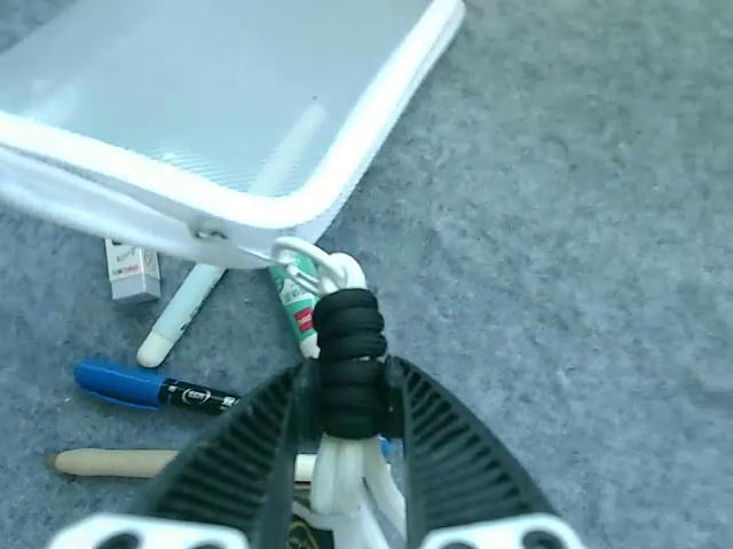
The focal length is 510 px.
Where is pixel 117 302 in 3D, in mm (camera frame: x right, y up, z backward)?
(-120, -13, -236)

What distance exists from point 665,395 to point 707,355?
0.085 ft

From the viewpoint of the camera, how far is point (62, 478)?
21.8cm

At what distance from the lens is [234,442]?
9.5cm

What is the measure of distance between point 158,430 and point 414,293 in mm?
125

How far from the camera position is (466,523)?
0.257 ft

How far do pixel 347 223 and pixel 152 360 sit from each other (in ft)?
0.342

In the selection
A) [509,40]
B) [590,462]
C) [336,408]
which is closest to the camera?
[336,408]

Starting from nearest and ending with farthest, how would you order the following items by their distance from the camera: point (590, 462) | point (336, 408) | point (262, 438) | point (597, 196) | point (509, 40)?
point (262, 438)
point (336, 408)
point (590, 462)
point (597, 196)
point (509, 40)

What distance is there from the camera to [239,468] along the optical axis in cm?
8.9

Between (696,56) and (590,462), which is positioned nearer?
(590,462)

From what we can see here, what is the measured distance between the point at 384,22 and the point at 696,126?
0.534 ft

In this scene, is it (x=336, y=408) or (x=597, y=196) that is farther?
(x=597, y=196)

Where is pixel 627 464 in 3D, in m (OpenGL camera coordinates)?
(0.102, -0.078, -0.213)

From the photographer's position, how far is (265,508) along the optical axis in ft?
0.272

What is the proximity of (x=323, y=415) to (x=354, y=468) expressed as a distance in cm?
1.4

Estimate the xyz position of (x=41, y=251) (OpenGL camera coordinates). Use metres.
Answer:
(-0.159, 0.011, -0.244)

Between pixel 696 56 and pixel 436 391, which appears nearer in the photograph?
pixel 436 391

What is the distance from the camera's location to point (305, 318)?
0.214 metres

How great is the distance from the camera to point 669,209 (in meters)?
0.240

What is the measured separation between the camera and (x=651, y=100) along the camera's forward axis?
25.5cm

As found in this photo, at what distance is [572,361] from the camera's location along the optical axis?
224 mm

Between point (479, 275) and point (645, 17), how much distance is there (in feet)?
0.542
